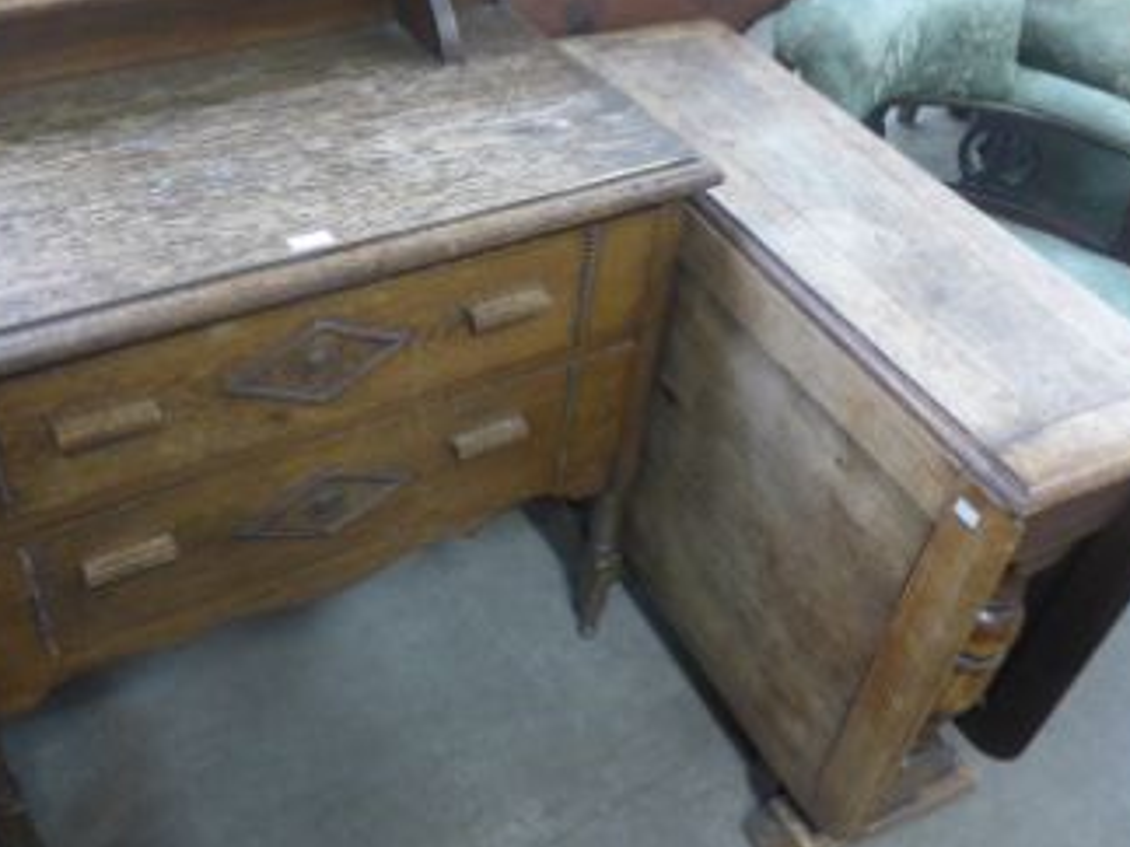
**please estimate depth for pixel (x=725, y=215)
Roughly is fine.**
177 cm.

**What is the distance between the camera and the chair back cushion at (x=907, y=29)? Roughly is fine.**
227 cm.

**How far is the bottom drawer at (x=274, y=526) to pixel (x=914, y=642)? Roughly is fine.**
71 cm.

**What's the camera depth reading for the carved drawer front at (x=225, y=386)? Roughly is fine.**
150 cm.

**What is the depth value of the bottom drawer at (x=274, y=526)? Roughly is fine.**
166 cm.

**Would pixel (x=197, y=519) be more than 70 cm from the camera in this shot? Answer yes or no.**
Yes.

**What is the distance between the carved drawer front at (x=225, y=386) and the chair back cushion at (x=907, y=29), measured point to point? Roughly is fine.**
128 cm.

